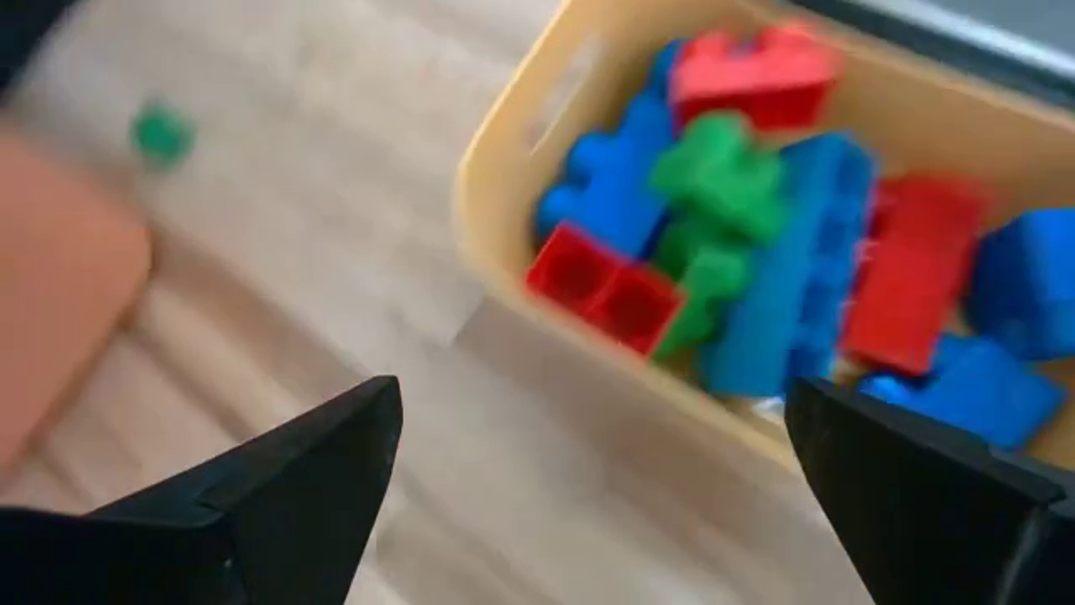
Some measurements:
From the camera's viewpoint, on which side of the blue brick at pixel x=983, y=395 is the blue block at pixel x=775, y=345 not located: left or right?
Right
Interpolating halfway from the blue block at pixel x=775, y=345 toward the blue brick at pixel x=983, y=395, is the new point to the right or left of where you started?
Right
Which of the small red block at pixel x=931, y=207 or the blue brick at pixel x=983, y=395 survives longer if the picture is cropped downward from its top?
The blue brick
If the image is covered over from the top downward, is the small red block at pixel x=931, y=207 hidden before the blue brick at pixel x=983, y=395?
Yes
